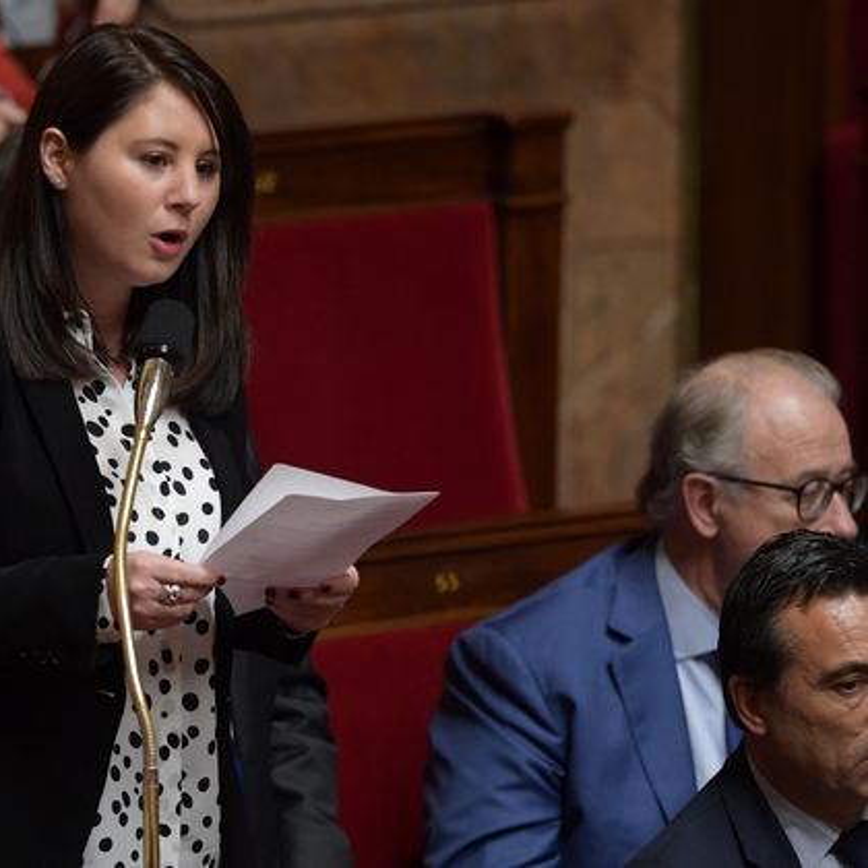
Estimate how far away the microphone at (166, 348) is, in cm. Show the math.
Edge pixels: (191, 311), (136, 426)
Actual size across the view ~ 10.7 cm
Size in the image = sqrt((191 - 136)**2 + (426 - 311)**2) = 127 px
Focal length ~ 12080 px
Distance from the camera = focal length * actual size / size in the image = 12080 * 10.7 / 127 = 1017.8 cm
